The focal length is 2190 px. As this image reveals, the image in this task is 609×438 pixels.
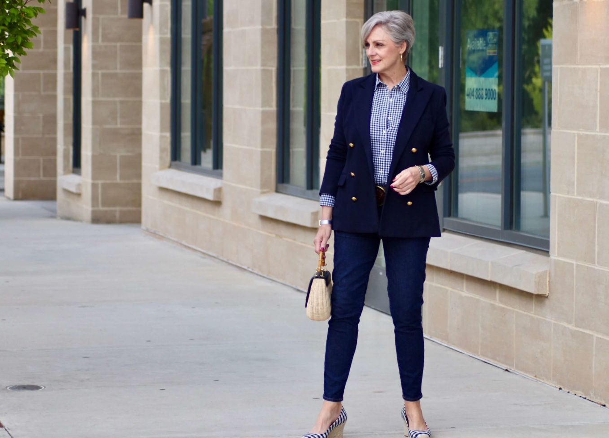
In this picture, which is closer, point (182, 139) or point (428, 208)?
point (428, 208)

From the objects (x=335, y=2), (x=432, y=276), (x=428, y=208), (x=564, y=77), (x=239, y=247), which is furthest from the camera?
(x=239, y=247)

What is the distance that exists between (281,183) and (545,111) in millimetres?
7880

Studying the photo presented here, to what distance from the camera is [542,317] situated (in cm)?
1233

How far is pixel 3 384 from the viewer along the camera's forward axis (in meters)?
12.1

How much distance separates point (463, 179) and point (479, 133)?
617 mm

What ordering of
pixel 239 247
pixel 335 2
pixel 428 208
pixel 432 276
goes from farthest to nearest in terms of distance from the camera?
pixel 239 247
pixel 335 2
pixel 432 276
pixel 428 208

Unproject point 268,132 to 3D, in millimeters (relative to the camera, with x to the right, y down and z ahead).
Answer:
(-345, -822, 20780)

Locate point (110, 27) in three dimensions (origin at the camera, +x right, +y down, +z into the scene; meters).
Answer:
(-2.73, -2.70, 30.88)

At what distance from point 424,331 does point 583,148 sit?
386cm

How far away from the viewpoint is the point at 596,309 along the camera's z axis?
11409 millimetres

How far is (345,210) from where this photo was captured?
31.8 ft

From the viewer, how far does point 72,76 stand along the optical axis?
34.0 metres

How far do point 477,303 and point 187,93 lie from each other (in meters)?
12.5

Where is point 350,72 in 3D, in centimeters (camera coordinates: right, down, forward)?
(37, -116, 1743)

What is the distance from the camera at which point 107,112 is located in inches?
1218

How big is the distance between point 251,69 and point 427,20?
5499mm

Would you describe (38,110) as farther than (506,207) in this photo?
Yes

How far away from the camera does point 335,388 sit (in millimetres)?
9765

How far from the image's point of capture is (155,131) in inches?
1055

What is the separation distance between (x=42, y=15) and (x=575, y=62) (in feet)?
95.5

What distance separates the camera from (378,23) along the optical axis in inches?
377

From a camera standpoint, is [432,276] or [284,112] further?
[284,112]
